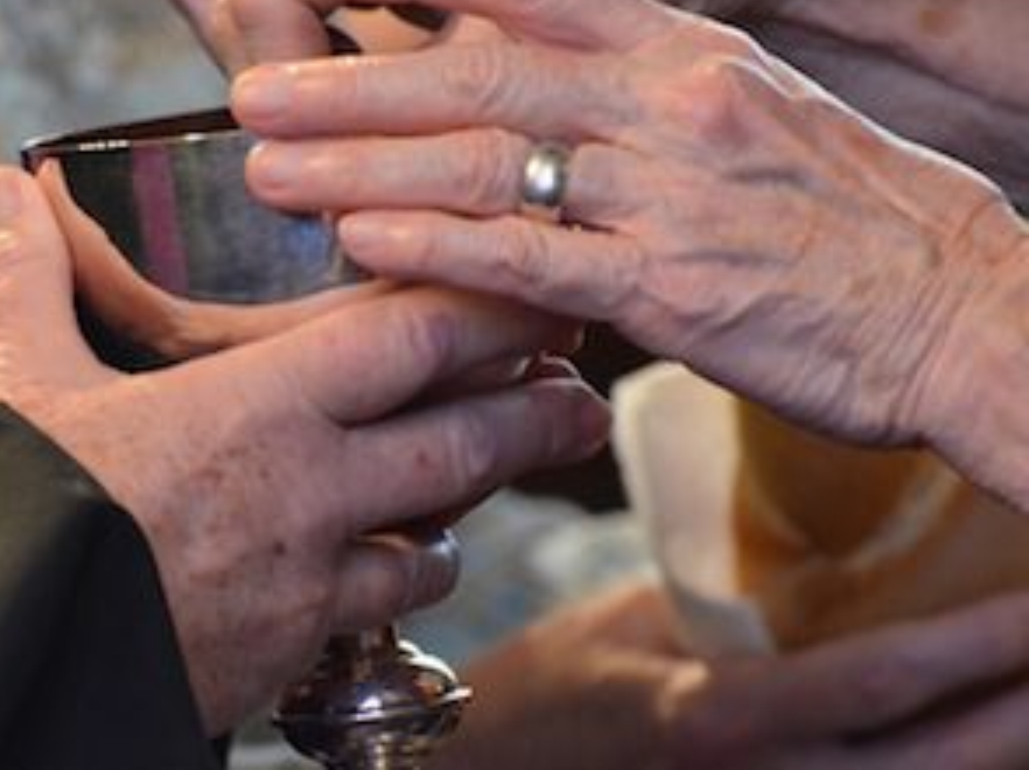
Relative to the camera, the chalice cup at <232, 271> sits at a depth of 111.3 cm.
